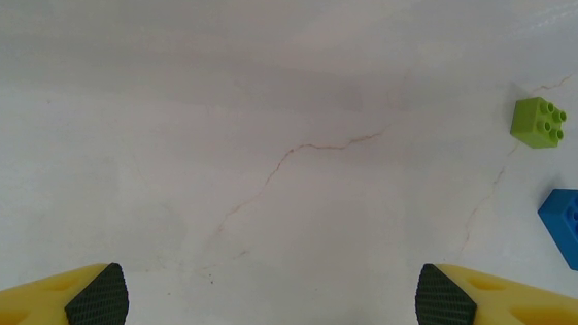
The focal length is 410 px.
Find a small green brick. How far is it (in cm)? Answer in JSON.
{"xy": [538, 121], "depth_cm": 31.6}
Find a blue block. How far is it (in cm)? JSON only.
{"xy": [566, 216], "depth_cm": 31.8}
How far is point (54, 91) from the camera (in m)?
0.20
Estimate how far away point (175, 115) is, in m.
0.22
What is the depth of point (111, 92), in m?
0.21
